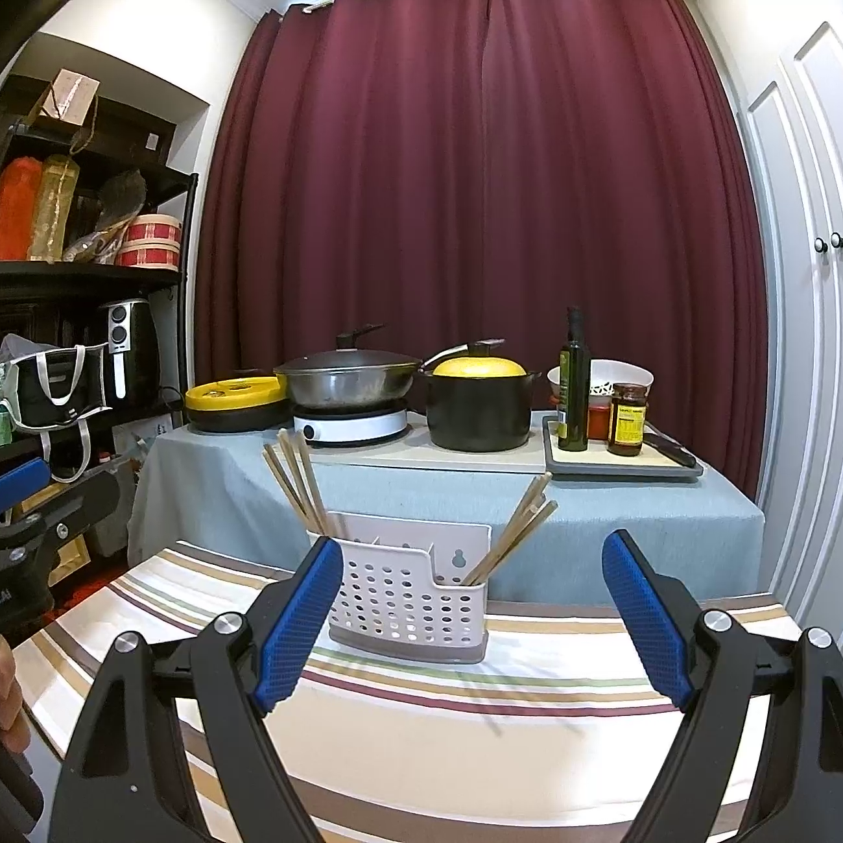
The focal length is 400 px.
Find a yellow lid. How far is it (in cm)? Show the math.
Location: (461, 367)
Endpoints: (436, 367), (521, 367)
Size in the image = 521 - 436 = 85 px
Actual size ≈ 16.8 cm
Distance = focal length · actual size / size in the image = 400 · 16.8 / 85 = 79.1 cm
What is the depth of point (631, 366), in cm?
88.3
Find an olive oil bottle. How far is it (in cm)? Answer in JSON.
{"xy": [572, 405], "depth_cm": 70.9}
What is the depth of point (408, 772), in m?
0.24
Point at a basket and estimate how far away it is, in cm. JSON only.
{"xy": [400, 604], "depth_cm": 37.5}
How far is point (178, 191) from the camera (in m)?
0.85
